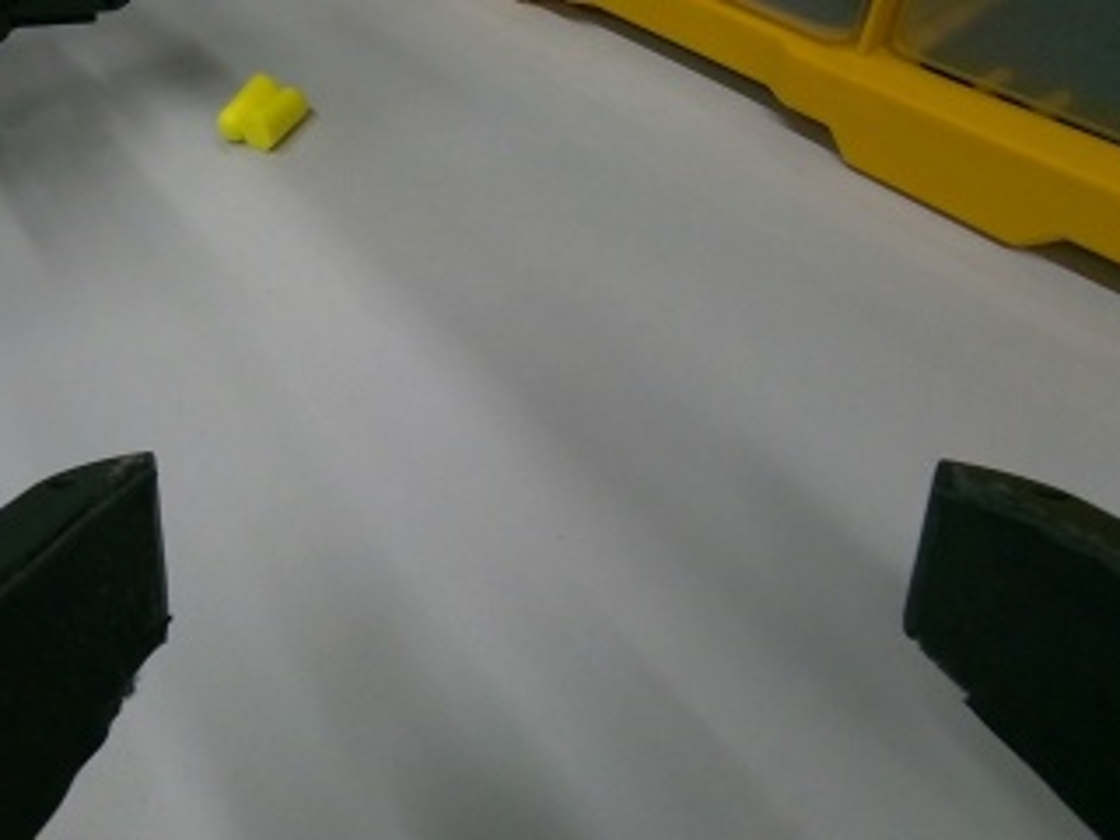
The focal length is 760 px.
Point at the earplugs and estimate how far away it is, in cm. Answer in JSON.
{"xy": [264, 110], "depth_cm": 24.4}
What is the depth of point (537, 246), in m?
0.204
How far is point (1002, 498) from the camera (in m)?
0.077
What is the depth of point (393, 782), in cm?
12.9
